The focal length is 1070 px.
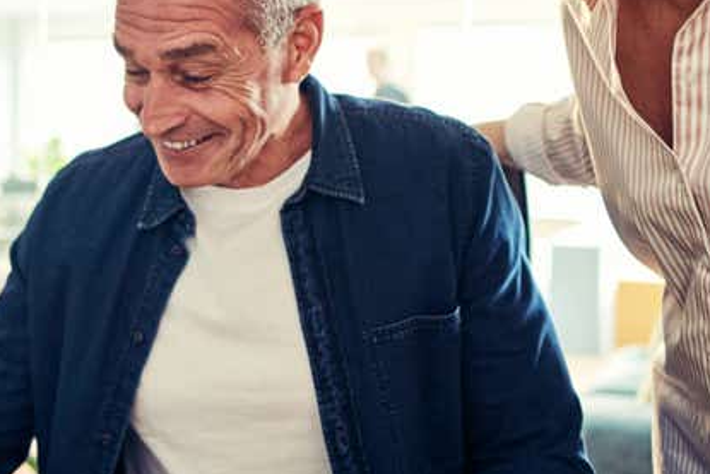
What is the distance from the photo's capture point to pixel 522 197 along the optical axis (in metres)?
1.54

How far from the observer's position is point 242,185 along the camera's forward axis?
1427 millimetres

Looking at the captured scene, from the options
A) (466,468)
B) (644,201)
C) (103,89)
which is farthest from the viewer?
(103,89)

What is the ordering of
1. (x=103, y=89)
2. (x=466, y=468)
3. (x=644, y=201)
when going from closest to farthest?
(x=644, y=201) < (x=466, y=468) < (x=103, y=89)

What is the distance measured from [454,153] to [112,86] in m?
1.70

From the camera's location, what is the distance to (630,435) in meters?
2.55

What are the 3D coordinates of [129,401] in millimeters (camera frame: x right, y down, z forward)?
(-280, 203, 1323)

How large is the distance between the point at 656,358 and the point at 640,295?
1.05 meters

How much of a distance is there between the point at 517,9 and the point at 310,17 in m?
1.21

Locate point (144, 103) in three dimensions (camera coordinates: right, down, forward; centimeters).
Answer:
(-26, -16, 128)

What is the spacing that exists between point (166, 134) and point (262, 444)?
0.39 meters

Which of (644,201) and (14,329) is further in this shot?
(14,329)

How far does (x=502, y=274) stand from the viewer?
1.38 metres

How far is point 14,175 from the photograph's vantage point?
3.22 meters

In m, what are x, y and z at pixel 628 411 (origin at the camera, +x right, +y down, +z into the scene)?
(0.60, 0.38, 2.59)

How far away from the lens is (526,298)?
1.39 metres

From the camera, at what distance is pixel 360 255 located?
136cm

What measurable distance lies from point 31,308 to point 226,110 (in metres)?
0.38

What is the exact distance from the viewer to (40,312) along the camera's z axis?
138 centimetres

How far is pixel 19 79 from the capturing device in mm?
3201

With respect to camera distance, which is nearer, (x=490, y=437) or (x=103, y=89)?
(x=490, y=437)

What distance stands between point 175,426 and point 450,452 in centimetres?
33
